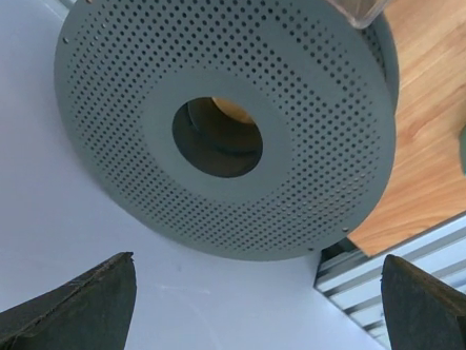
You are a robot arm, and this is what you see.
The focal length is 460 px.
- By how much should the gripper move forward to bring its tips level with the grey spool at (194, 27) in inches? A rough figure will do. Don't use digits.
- Five inches
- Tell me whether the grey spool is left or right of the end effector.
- Left
